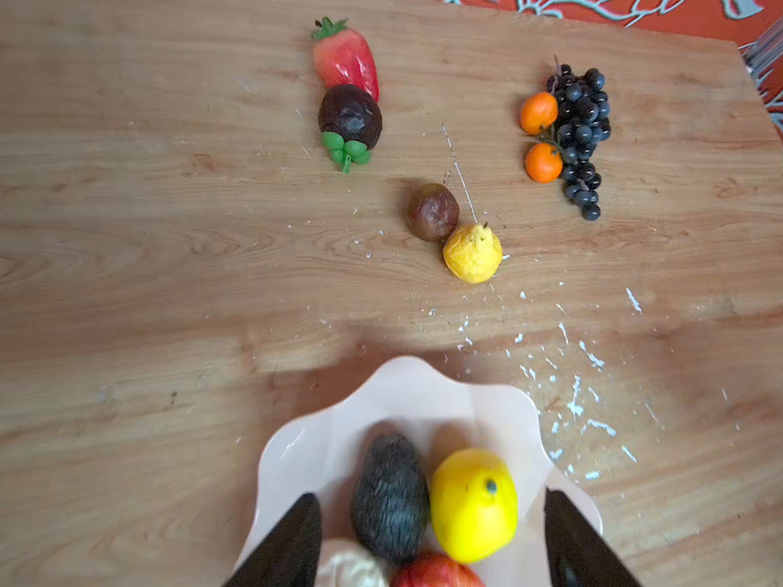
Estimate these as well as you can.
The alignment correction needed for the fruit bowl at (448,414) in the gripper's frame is 0.018 m to the right and 0.118 m down.
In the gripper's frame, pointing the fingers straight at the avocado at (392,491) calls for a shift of 0.024 m to the left and 0.123 m down.
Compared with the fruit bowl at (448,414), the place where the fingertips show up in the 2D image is lower.
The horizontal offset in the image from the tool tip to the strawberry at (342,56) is 0.083 m to the left.
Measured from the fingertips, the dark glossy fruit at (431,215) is 0.274 m away.
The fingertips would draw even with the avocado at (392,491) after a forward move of 0.100 m.
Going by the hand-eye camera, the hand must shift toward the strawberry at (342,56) up.
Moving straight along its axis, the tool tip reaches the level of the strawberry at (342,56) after 0.366 m.
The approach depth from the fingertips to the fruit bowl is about 0.163 m.
